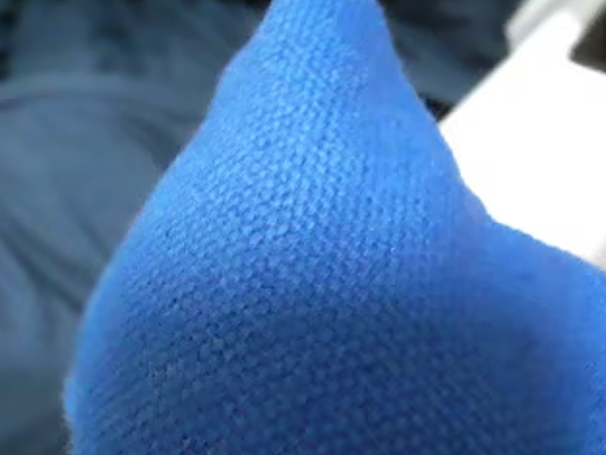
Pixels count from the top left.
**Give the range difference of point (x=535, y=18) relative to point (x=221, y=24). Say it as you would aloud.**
Twelve centimetres

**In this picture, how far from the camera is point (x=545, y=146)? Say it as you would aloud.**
Twenty-eight centimetres

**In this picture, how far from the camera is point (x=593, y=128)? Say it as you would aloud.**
Twenty-seven centimetres

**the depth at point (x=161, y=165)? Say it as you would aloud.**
Thirty-seven centimetres

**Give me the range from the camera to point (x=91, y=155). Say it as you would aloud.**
Thirty-seven centimetres

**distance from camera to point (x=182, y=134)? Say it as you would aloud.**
Thirty-eight centimetres

